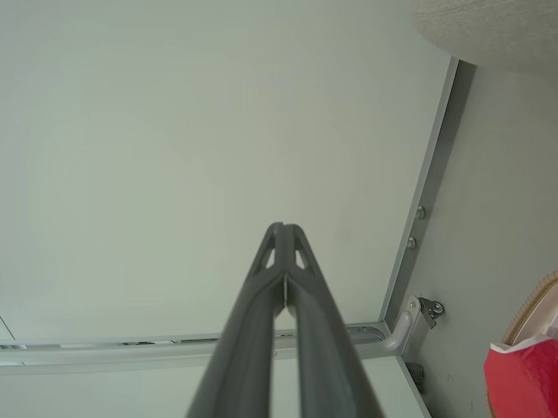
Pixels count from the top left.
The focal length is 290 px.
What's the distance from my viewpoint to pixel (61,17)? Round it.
19 in

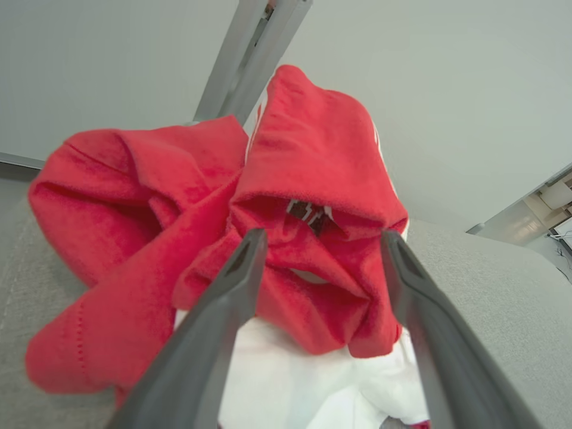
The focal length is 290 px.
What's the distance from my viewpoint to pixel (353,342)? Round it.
5 in

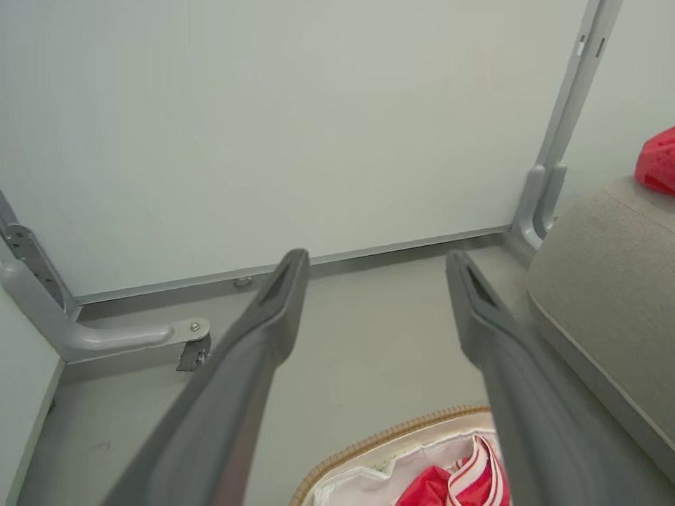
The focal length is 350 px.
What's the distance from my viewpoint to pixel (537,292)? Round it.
22 in

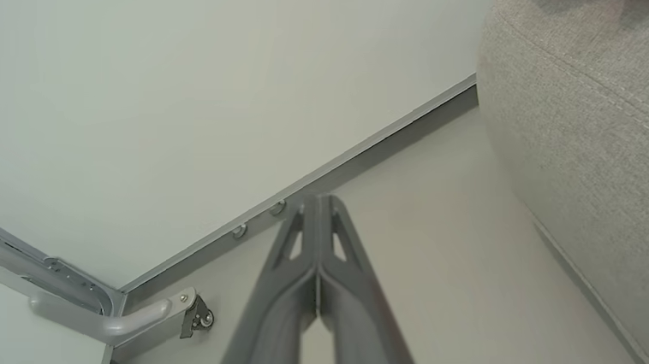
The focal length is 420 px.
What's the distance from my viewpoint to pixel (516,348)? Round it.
19 in

